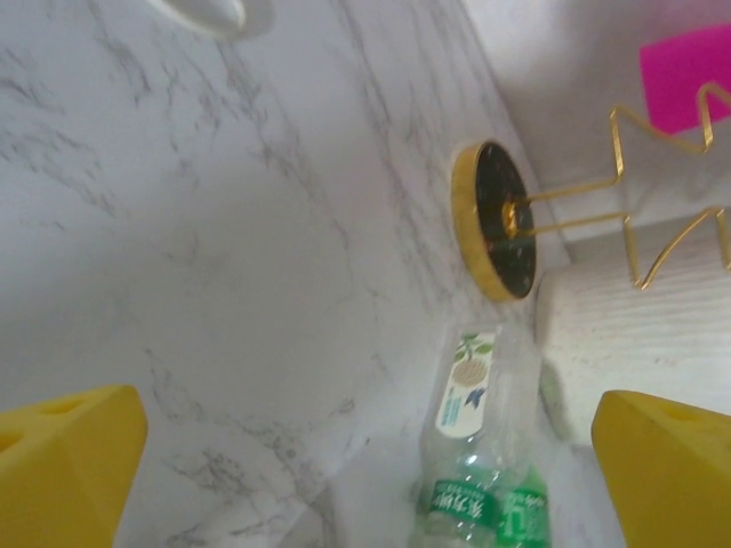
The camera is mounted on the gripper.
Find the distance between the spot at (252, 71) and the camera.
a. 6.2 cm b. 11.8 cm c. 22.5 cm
c.
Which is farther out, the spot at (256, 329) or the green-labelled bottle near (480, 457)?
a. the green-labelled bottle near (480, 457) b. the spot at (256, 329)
a.
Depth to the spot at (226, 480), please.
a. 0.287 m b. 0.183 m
b.
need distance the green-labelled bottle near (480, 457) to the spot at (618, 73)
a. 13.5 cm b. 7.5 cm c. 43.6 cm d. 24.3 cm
c.
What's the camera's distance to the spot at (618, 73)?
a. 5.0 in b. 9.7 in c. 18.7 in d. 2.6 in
c.
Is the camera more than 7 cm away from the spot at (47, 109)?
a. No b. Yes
b.
